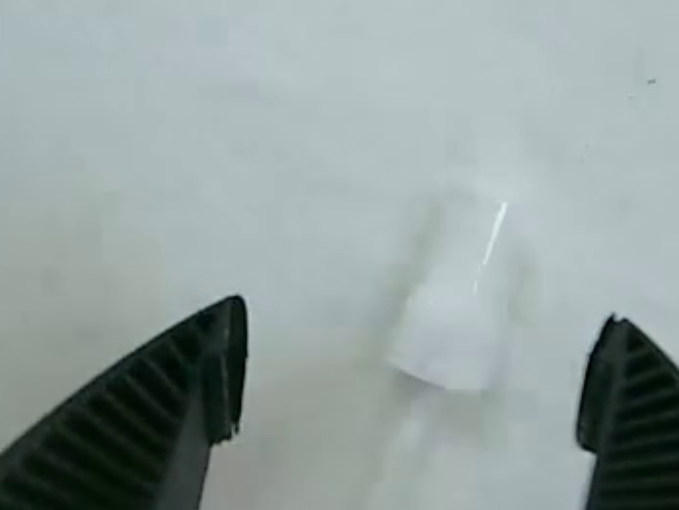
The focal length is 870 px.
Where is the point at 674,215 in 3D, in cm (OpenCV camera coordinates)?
(7.4, -0.9, 19.8)

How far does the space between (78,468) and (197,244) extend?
12.7cm

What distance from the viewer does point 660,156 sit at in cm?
19.9

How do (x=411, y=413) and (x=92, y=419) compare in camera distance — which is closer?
(x=92, y=419)

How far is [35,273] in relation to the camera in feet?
0.769

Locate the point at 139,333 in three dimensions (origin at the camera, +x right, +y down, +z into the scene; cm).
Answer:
(-5.2, 2.1, 22.7)

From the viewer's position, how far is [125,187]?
229 mm

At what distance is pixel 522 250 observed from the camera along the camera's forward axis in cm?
20.5

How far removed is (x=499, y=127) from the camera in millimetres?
207

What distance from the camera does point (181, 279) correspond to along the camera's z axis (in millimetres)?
225

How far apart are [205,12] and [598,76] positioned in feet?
0.327

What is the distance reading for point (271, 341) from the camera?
0.219m

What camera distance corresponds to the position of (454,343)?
0.208 metres

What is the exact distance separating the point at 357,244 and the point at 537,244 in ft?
0.140

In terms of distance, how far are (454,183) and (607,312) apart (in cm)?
4.5

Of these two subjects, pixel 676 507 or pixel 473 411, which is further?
pixel 473 411

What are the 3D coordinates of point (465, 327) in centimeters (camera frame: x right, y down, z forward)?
(3.0, 1.7, 20.7)

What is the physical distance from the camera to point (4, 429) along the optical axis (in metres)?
0.235

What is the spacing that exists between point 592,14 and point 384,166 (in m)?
0.059

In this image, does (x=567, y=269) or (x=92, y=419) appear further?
(x=567, y=269)

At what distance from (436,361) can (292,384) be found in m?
0.036
